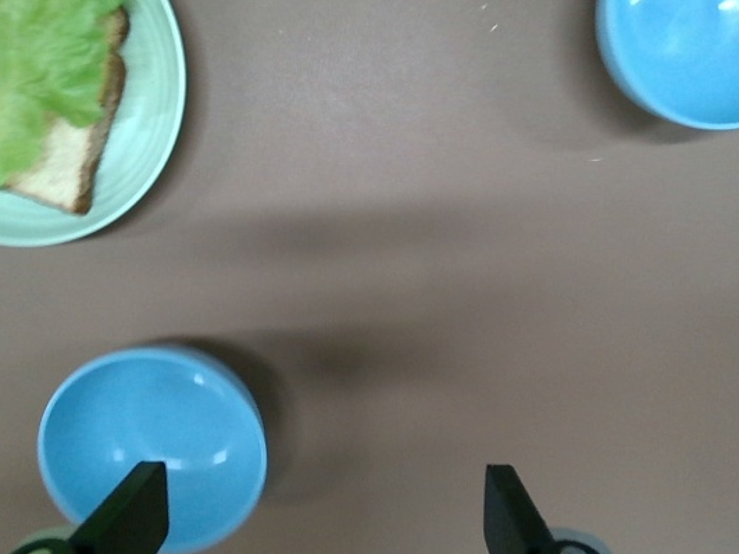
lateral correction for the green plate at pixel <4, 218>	left
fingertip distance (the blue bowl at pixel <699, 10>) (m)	0.338
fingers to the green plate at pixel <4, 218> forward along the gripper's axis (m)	0.167
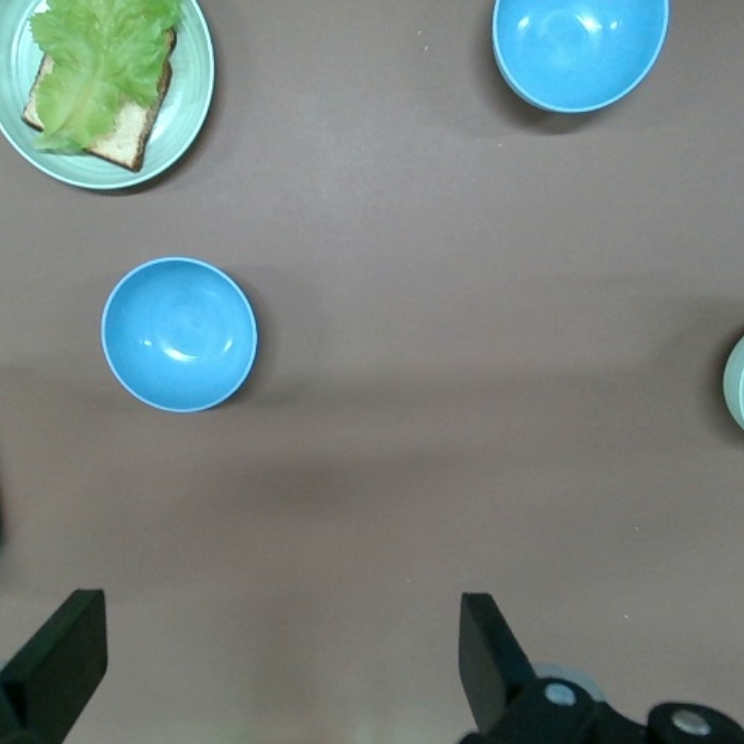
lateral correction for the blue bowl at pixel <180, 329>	left
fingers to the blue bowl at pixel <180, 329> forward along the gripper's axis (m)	0.402
